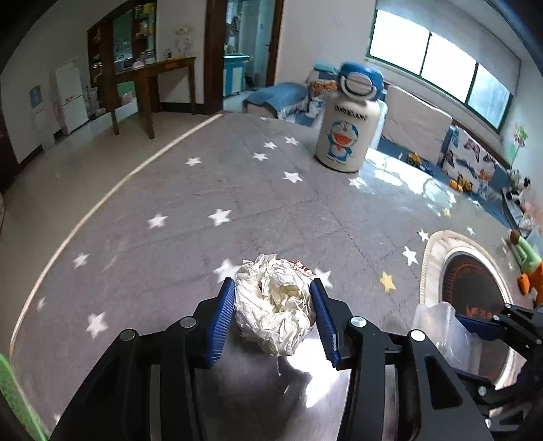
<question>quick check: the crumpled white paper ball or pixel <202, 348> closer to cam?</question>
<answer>pixel <202, 348></answer>
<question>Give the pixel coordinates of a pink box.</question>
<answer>no pink box in view</answer>
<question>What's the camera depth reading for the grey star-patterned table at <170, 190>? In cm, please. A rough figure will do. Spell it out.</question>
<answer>twenty-five centimetres</answer>
